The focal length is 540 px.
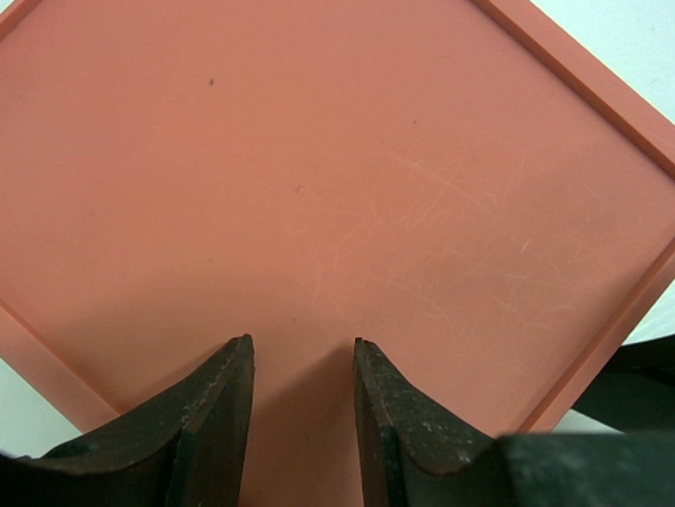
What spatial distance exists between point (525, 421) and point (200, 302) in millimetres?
98

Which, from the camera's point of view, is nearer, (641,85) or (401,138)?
(401,138)

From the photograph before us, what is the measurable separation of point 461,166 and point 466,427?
92 millimetres

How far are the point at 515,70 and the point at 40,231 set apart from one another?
5.71 inches

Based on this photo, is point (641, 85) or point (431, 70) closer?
point (431, 70)

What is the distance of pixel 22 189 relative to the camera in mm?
148

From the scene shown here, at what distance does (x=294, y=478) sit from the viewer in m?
0.144

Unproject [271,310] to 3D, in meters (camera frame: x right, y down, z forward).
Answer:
(-0.019, 0.016, 0.149)

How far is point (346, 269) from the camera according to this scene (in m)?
0.152

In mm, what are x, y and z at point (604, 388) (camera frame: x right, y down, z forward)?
(108, 55, 214)

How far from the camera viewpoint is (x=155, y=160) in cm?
15.3

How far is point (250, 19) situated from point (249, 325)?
90 mm

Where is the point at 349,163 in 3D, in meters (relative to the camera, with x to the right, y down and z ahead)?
(0.003, -0.026, 0.156)

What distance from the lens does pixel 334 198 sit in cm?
15.4

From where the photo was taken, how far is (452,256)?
0.507ft

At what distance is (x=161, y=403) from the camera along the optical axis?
9.5cm

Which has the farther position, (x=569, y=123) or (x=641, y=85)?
(x=641, y=85)

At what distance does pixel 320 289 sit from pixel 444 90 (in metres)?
0.069

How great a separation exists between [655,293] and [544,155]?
0.052m

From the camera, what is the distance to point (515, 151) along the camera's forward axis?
160mm

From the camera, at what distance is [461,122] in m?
0.160
